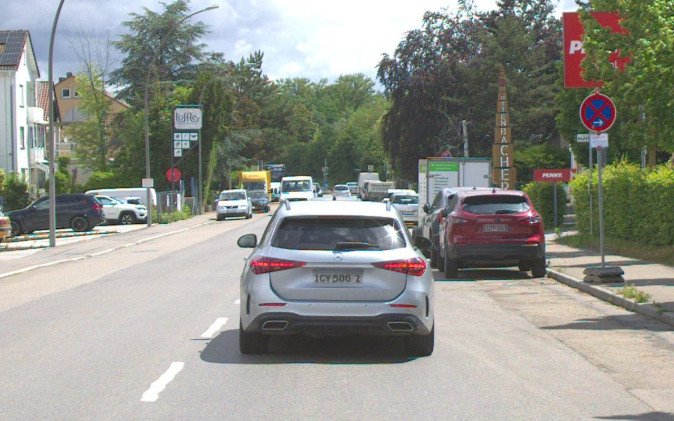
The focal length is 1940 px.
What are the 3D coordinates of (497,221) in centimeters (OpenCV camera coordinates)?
(285, 20, 3433)

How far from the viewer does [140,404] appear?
14045 millimetres

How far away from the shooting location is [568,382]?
15879 millimetres

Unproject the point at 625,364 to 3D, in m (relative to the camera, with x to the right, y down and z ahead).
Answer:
(2.61, 1.38, 17.50)

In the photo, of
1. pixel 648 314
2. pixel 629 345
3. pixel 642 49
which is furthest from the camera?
pixel 642 49

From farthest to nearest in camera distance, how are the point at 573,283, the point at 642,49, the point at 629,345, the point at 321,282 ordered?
the point at 642,49, the point at 573,283, the point at 629,345, the point at 321,282

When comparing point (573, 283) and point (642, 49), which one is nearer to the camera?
point (573, 283)

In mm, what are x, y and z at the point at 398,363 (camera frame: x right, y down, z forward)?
(564, 1390, 17659)

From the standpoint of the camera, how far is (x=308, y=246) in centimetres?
1695

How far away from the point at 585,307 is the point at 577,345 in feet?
21.8

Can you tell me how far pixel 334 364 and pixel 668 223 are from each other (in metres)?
25.2

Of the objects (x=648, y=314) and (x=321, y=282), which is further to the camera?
(x=648, y=314)

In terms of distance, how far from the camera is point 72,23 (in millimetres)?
59056

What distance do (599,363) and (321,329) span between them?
2.73 m

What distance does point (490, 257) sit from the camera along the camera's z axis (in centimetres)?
3422

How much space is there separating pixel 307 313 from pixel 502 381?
1.84m

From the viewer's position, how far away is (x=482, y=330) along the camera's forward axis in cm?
2168

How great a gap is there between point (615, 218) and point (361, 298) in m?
32.9

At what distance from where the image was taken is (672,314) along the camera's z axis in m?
22.6

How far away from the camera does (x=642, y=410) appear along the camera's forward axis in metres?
13.9

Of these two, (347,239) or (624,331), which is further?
(624,331)

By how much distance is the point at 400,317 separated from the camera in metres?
16.7

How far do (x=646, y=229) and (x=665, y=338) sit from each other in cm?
2415
